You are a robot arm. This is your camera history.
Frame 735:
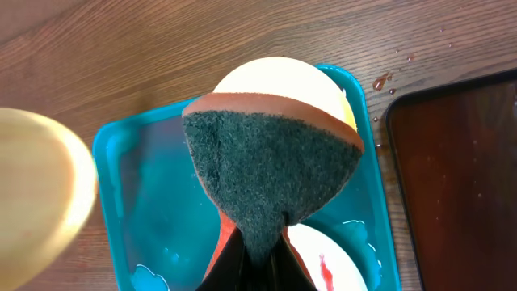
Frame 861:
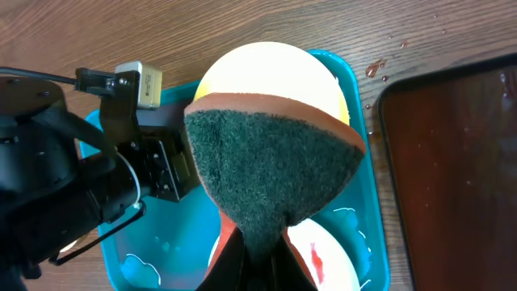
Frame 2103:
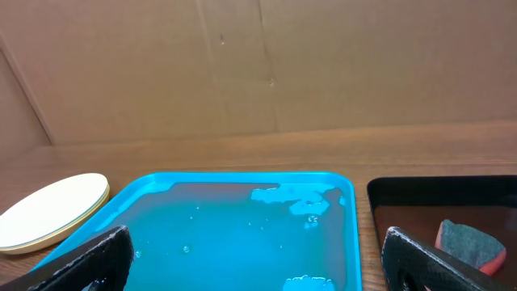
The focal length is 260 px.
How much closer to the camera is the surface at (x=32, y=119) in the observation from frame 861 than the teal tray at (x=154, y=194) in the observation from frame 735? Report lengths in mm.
261 millimetres
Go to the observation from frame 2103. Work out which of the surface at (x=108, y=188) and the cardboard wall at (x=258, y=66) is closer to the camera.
the surface at (x=108, y=188)
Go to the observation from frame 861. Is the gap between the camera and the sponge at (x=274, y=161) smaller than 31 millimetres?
no
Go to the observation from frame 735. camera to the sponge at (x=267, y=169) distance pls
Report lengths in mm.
approximately 78 millimetres
